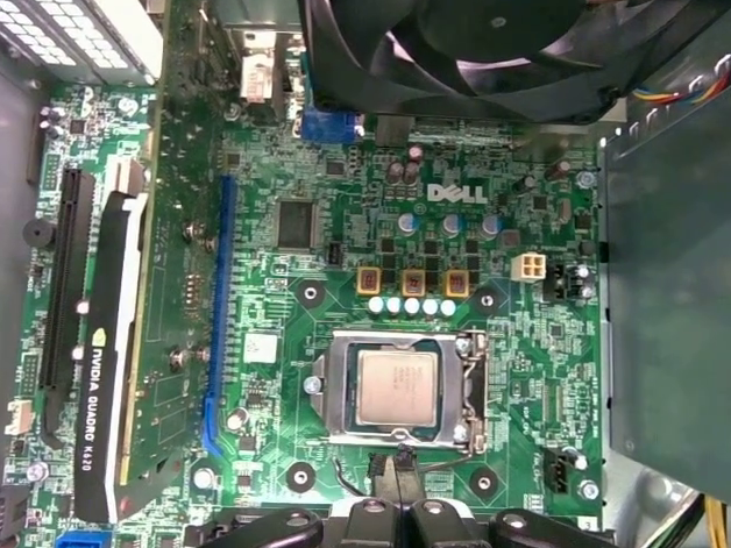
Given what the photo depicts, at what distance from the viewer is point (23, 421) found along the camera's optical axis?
180 mm

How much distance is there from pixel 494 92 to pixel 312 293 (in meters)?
0.103

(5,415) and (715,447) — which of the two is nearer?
(715,447)

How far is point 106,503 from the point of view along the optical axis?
11.7 centimetres

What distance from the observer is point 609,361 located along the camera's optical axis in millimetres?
202

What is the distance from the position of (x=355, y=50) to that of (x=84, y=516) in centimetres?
14.6

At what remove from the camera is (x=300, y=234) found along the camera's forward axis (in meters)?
0.197

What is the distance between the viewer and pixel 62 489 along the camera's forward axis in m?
0.180

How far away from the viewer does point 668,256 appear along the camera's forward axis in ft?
0.558

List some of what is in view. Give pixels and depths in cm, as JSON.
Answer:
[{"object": "motherboard", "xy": [340, 228], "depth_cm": 19.9}, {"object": "socket", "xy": [397, 386], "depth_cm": 18.5}]

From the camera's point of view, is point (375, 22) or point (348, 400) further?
point (348, 400)

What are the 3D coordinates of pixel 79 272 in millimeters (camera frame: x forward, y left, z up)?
(186, 117, 0)

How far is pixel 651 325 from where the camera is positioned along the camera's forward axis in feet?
0.584

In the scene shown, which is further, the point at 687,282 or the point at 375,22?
the point at 687,282

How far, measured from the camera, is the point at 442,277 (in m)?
0.195

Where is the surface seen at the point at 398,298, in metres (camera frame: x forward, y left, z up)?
(0.191, -0.014, -0.010)

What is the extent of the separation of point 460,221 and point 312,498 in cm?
12.9

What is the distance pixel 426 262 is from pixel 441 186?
0.034 metres
